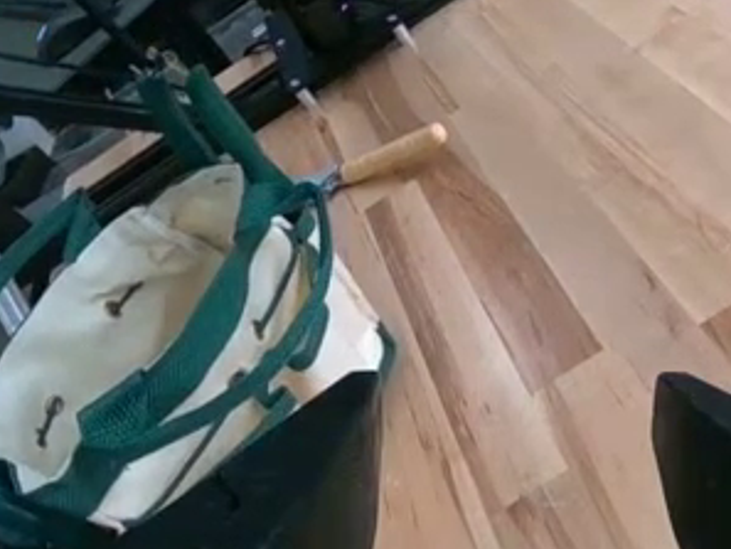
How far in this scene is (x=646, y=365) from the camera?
371 millimetres

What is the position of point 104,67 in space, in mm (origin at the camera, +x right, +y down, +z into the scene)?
(-345, -278, 1103)

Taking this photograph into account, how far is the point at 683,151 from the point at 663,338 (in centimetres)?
13.4

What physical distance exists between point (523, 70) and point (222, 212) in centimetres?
28.4

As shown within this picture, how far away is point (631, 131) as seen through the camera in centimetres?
48.3

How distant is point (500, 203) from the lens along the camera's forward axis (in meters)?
0.510

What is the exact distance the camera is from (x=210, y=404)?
0.329 metres

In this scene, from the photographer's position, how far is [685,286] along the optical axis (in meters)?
0.387

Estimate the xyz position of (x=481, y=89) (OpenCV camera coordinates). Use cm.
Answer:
(9.1, -14.4, 60.9)

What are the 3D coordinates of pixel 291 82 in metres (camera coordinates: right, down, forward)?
(-0.067, -0.181, 0.757)

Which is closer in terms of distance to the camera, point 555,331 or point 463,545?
point 463,545

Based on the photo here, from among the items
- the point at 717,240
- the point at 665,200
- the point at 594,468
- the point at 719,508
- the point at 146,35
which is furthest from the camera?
the point at 146,35

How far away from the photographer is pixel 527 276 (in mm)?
453

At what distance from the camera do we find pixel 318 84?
76.4 centimetres

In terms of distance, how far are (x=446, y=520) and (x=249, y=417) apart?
110 mm

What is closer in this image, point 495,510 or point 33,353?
point 495,510

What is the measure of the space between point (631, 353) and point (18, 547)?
286mm

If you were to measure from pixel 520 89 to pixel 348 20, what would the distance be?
0.239 m

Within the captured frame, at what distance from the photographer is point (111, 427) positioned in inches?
12.14

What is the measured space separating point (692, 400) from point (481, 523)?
0.974 ft

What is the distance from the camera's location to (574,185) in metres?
0.480

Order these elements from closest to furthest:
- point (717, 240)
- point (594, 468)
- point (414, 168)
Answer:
1. point (594, 468)
2. point (717, 240)
3. point (414, 168)

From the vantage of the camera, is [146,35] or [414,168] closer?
[414,168]
